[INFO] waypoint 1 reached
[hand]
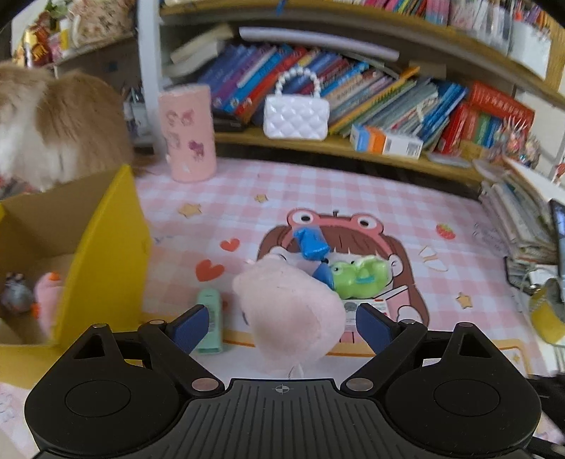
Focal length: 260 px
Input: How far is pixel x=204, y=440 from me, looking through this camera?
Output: Around 1.6 in.
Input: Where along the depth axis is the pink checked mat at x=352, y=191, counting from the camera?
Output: The pink checked mat at x=352, y=191 sits about 17.5 in away.
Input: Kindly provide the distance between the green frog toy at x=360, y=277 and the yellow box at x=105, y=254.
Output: I'd say 9.3 in.
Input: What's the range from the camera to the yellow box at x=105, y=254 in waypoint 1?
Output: Roughly 7.3 in from the viewpoint.
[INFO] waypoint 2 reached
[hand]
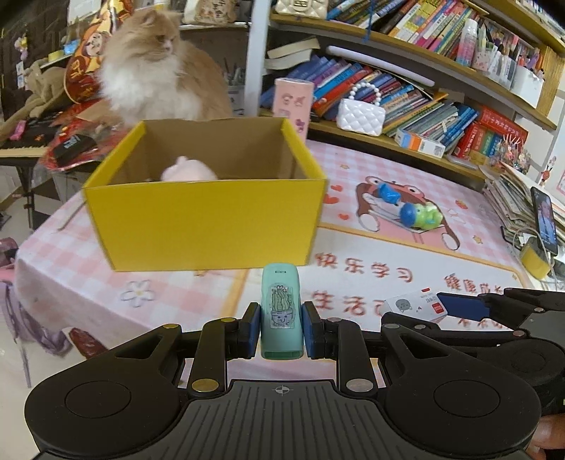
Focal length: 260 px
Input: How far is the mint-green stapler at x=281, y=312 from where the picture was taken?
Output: Depth: 5.0 in.
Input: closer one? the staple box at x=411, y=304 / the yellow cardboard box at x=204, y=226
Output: Pretty sure it's the staple box.
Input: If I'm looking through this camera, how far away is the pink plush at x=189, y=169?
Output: That's 11.4 in.
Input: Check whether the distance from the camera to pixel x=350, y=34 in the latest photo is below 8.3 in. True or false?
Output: False
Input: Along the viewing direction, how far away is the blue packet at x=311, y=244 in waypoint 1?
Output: The blue packet at x=311, y=244 in waypoint 1 sits about 12.2 in away.
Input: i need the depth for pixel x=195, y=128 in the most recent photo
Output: 14.8 in or so.
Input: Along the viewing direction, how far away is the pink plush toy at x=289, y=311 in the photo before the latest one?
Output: About 7.2 in from the camera.
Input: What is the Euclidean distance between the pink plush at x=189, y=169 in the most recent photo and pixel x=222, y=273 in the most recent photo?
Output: My estimate is 5.0 in.
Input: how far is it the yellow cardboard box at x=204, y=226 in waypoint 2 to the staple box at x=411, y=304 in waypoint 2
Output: Looks like 8.0 in.
